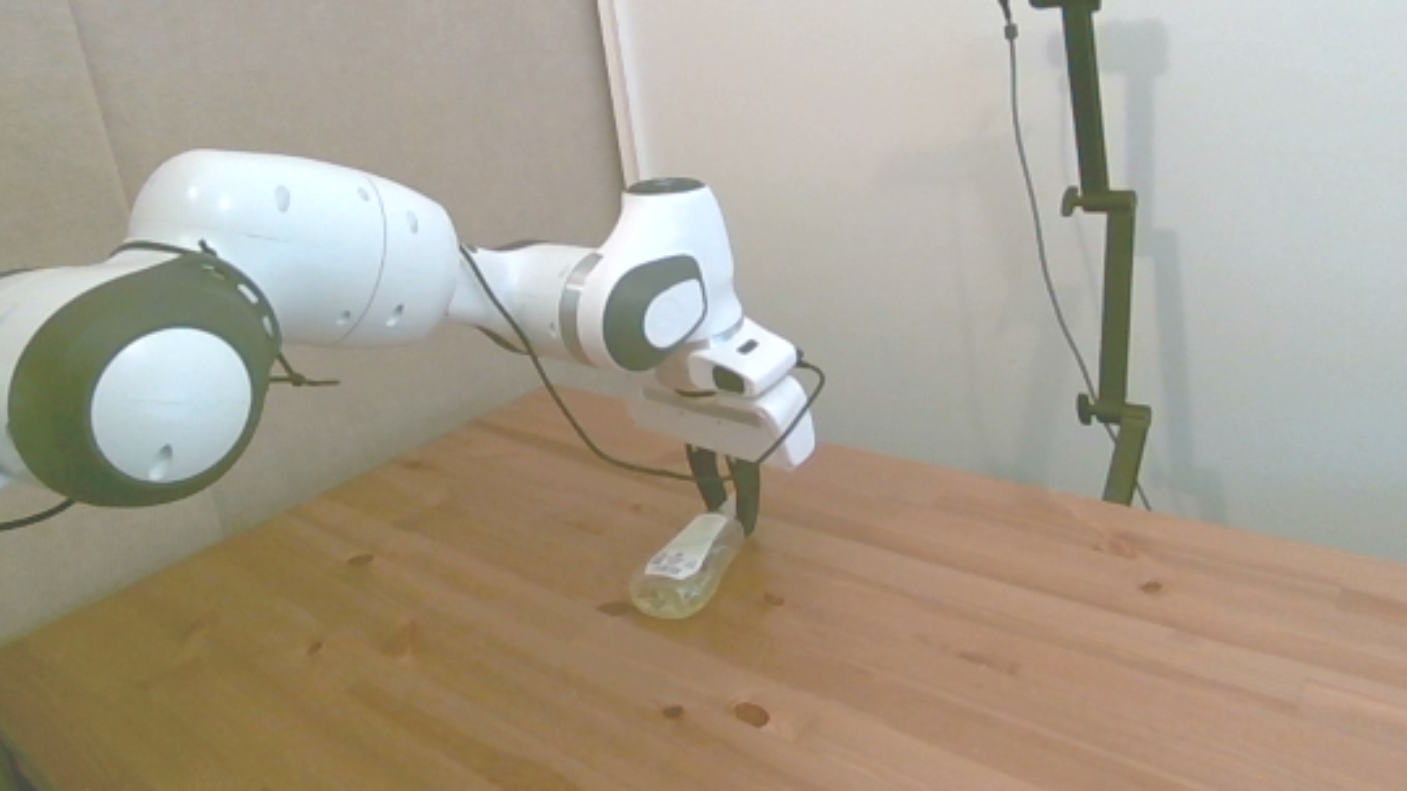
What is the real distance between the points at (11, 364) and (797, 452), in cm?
57.8
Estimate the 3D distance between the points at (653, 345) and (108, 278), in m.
0.390
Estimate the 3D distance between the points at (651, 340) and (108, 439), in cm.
40.7
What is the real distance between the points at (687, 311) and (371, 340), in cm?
26.7
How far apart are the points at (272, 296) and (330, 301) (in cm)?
3.3
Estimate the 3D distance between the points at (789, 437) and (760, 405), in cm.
3.7
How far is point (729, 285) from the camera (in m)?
0.868
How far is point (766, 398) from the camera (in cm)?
84.8
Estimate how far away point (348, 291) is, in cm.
57.2
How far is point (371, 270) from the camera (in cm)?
57.8
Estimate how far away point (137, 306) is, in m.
0.445
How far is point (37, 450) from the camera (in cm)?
42.4
